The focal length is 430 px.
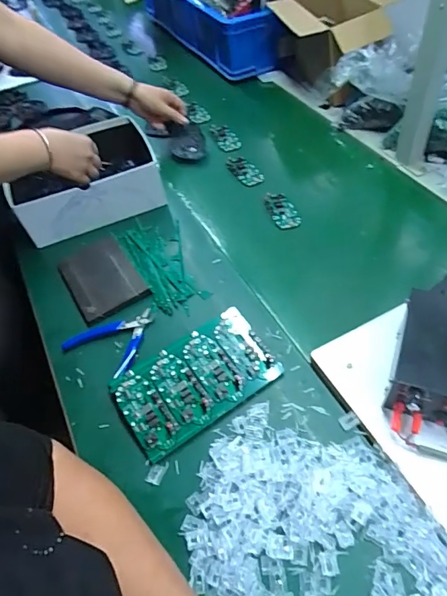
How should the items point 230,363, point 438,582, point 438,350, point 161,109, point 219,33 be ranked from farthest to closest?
point 219,33
point 161,109
point 230,363
point 438,350
point 438,582

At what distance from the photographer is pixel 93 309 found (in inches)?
24.55

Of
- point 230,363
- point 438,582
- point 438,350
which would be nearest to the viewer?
point 438,582

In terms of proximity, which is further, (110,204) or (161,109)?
(161,109)

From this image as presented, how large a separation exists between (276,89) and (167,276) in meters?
0.677

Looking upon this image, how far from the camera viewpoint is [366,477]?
0.441 m

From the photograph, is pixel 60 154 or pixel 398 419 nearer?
pixel 398 419

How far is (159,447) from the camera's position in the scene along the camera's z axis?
49.4 cm

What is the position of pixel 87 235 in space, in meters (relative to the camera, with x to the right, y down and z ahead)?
(-0.223, -0.102, 0.732)

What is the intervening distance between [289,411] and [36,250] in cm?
48.6

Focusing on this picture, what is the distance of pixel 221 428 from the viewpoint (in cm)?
50.5

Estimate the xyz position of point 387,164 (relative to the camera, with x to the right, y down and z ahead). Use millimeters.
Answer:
(329, -266, 838)

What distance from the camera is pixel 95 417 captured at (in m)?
0.535

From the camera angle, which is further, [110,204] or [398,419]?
[110,204]

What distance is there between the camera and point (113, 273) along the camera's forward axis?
26.61 inches

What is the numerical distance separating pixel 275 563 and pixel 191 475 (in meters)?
0.124

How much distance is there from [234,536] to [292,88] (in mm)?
1004

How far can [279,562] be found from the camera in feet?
1.345

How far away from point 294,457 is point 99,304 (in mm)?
343

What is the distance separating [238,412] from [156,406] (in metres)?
0.097

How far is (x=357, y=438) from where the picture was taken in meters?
0.473

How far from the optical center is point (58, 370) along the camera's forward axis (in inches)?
22.82

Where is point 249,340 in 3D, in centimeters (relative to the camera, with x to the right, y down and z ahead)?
(3.4, 5.5, 55.3)
